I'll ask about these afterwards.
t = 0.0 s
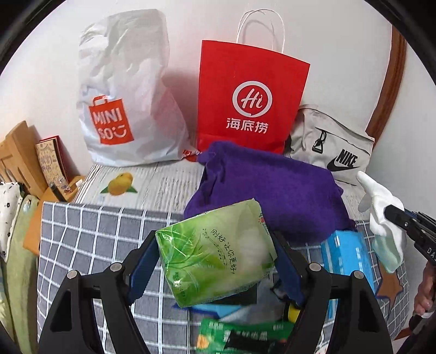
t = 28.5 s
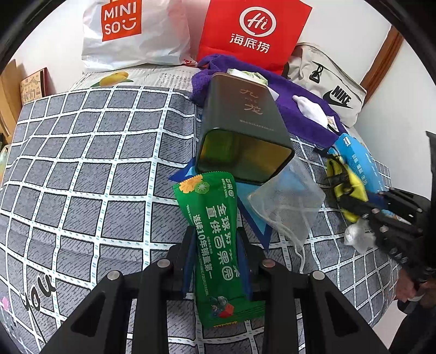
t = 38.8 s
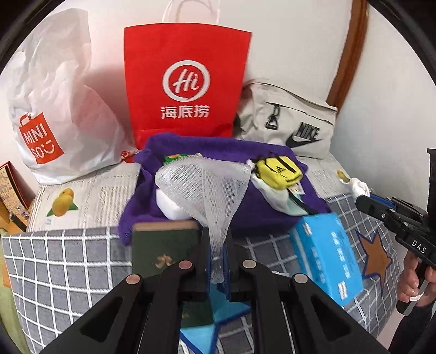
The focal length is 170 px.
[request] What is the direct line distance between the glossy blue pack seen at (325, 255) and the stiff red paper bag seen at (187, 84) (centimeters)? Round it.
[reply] 36
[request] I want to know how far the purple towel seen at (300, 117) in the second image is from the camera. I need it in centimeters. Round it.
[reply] 22
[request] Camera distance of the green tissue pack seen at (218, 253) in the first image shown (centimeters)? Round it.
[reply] 9
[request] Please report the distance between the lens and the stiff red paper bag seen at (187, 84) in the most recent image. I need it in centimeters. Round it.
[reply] 26
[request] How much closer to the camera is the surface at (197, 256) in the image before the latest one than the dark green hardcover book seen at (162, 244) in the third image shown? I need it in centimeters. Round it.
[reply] 5
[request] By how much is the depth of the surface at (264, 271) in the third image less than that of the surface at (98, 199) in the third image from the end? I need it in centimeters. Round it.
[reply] 21
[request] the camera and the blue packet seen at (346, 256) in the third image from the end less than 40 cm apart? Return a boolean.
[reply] true
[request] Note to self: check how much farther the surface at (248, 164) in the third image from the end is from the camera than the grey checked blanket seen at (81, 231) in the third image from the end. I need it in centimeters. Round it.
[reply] 17
